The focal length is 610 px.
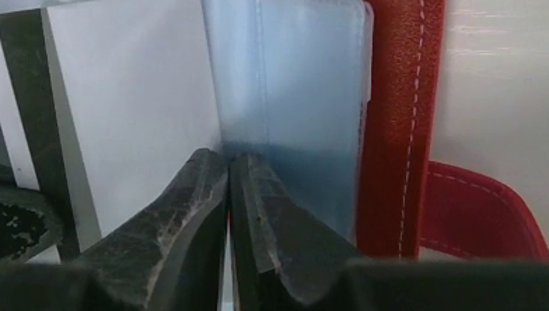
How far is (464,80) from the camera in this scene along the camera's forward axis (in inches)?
5.04

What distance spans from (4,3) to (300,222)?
0.118 m

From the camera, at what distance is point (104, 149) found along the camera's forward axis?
6.12 inches

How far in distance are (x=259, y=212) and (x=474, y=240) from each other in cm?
6.0

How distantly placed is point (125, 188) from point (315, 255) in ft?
0.286

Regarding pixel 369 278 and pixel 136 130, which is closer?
pixel 369 278

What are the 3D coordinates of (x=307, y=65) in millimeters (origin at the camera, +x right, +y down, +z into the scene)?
(7, -20, 134)

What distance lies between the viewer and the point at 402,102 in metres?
0.132

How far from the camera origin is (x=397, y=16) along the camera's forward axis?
126 mm

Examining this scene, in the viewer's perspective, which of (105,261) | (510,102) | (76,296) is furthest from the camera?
(510,102)

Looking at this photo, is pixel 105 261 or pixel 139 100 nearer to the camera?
pixel 105 261

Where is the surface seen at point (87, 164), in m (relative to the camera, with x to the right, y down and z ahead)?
(-0.049, 0.002, 0.158)

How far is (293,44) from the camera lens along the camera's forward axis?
13.3 cm

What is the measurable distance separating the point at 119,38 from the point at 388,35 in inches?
2.54

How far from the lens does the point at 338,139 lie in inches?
5.39

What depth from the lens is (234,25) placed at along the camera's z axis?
138 mm

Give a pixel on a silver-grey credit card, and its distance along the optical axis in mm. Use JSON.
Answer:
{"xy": [128, 95], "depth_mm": 150}

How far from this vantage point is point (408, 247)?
14.3 cm
